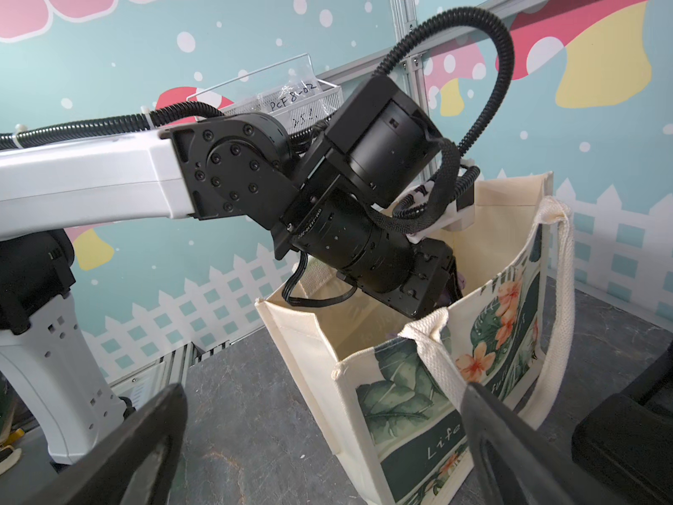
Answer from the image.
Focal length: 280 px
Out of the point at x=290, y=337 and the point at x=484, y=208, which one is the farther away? point at x=484, y=208
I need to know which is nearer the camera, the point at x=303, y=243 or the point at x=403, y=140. point at x=403, y=140
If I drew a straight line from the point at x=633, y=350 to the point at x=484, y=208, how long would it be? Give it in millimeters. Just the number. 280
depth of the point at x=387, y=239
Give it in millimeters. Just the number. 233
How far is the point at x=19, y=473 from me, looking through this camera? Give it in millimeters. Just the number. 514
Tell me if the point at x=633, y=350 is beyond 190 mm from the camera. Yes
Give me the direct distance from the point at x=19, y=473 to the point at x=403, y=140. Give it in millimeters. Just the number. 849
